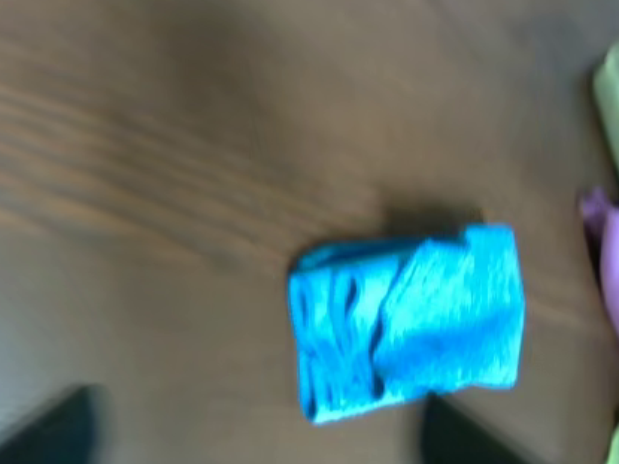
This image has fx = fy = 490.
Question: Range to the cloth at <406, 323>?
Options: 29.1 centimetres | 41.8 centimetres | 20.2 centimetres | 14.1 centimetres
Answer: 29.1 centimetres

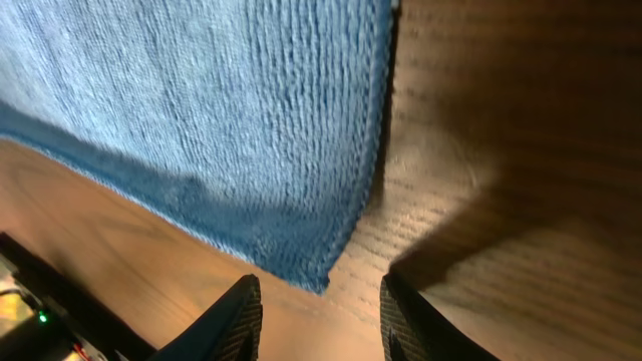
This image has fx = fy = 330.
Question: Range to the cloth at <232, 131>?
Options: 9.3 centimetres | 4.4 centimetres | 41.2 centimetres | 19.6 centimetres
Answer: 9.3 centimetres

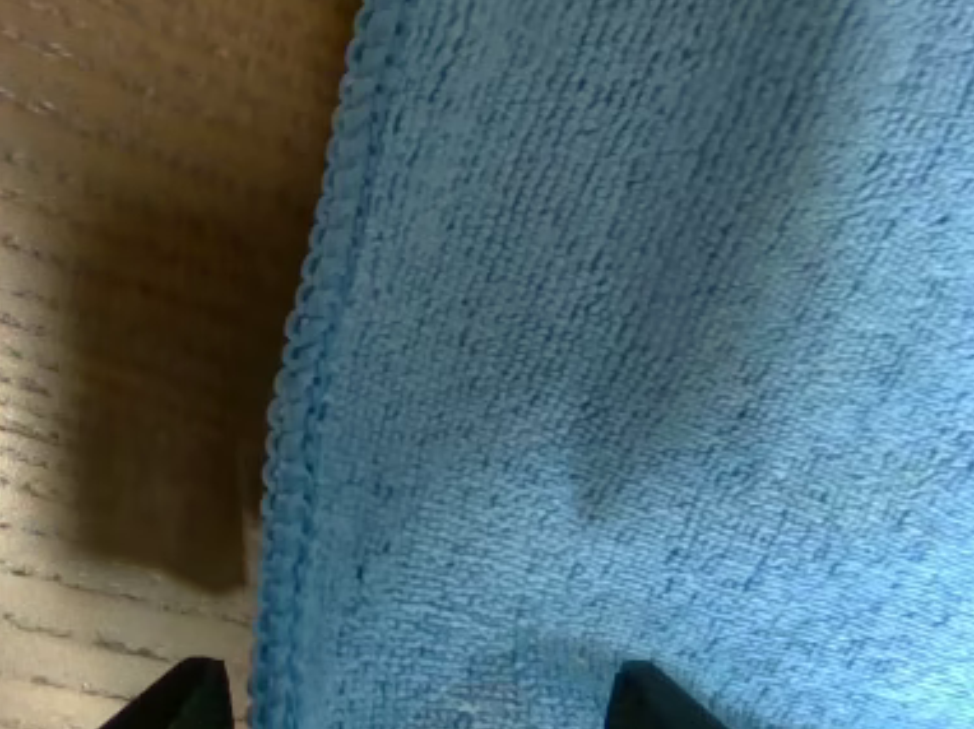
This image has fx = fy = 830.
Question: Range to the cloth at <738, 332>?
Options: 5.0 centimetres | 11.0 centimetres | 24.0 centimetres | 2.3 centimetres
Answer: 11.0 centimetres

